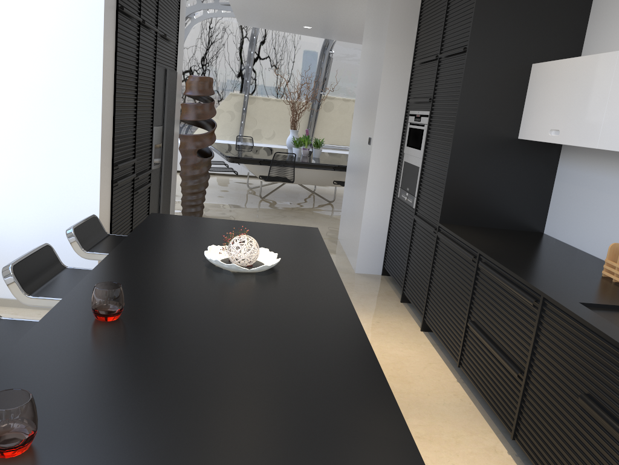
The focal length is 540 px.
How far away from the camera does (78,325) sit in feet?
5.23

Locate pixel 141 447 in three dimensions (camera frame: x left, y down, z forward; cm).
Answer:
(34, 43, 108)

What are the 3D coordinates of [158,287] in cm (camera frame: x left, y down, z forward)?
(56, 20, 198)

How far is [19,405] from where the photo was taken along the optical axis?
1.06m

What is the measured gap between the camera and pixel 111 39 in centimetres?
355

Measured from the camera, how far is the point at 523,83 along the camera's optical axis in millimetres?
3756

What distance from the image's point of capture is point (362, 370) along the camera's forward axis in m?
1.51

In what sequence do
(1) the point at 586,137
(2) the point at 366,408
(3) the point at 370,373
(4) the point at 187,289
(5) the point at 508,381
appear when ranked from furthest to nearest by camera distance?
1. (1) the point at 586,137
2. (5) the point at 508,381
3. (4) the point at 187,289
4. (3) the point at 370,373
5. (2) the point at 366,408

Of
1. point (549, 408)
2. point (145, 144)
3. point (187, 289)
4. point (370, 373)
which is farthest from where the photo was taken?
point (145, 144)

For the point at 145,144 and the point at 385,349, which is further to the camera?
the point at 145,144

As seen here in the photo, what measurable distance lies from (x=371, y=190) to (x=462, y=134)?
1.58 m

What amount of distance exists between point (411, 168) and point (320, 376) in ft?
11.7

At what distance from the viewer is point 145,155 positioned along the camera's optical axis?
4782 millimetres

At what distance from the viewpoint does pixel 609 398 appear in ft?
6.50

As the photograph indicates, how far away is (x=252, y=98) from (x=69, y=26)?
325 inches

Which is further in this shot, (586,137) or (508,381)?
(586,137)

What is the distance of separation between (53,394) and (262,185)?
349 inches

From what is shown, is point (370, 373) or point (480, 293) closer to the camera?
point (370, 373)

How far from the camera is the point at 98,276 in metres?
2.02

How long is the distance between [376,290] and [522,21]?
2525 mm

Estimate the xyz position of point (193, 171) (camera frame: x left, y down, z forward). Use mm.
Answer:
(1493, -784, 6914)

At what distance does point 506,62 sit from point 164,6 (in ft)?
10.4

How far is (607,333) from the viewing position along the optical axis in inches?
79.7
